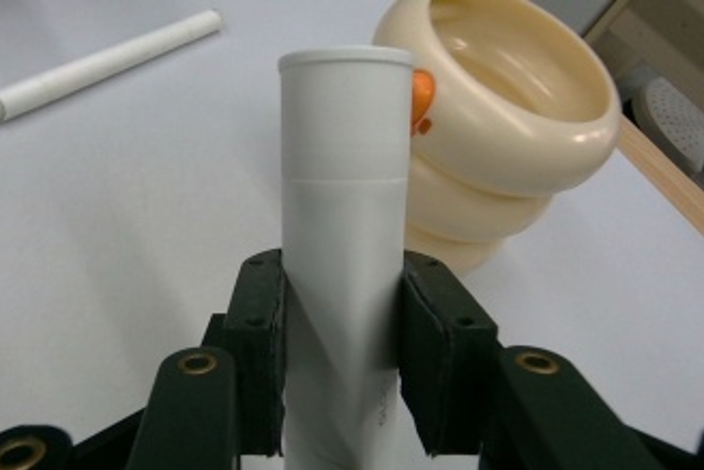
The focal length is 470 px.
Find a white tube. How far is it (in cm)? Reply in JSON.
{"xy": [346, 84], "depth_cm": 7.7}
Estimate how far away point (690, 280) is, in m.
0.294
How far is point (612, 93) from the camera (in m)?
0.176
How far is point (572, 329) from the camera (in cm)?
24.4
